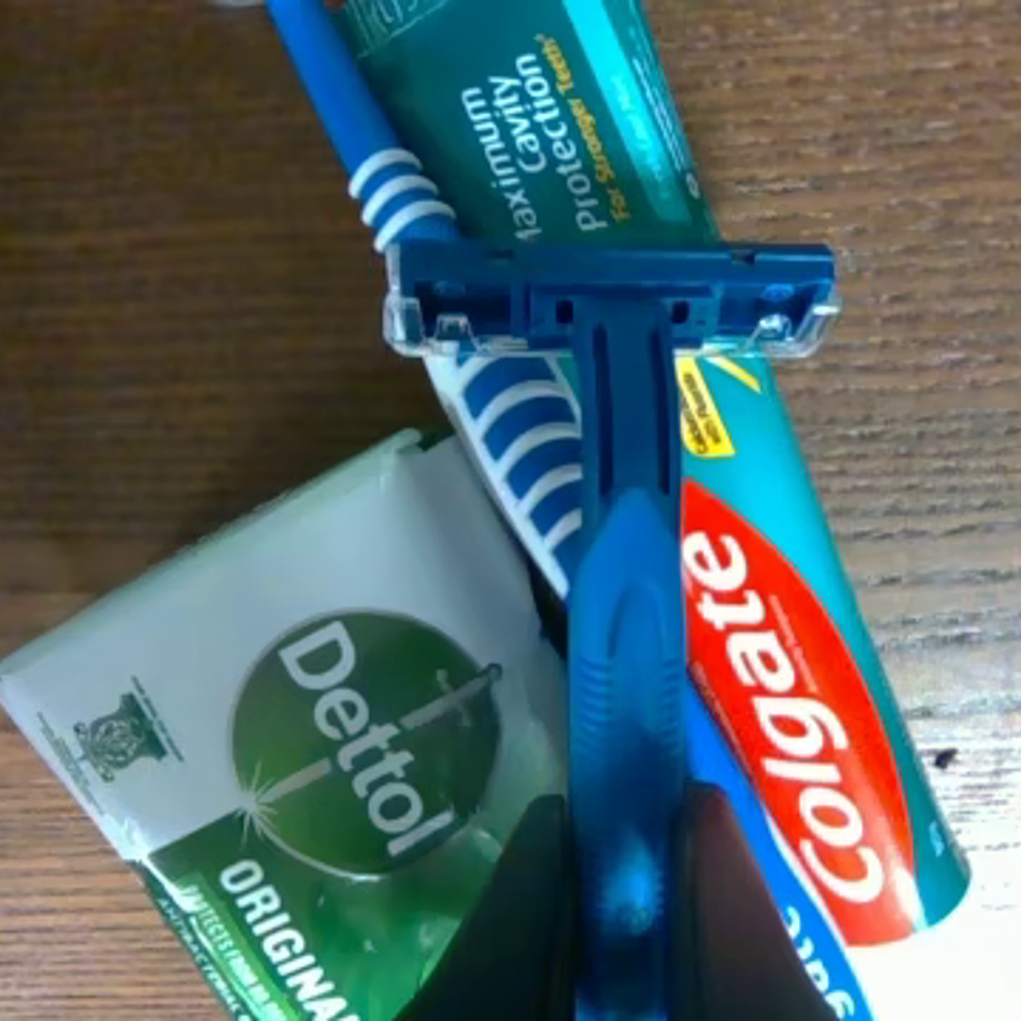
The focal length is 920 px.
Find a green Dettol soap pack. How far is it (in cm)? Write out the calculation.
Pixel: (290, 707)
Opposite edges: (143, 872), (537, 625)
Span in the image = √((537 - 143)² + (872 - 625)²) = 465 px
True span ≈ 4.7 cm
Distance = focal length × true span / span in the image = 920 × 4.7 / 465 = 9.3 cm
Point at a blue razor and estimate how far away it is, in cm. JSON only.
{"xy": [631, 307], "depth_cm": 8.4}
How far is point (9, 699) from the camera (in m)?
0.091
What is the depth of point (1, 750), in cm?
12.7
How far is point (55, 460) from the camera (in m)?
0.118
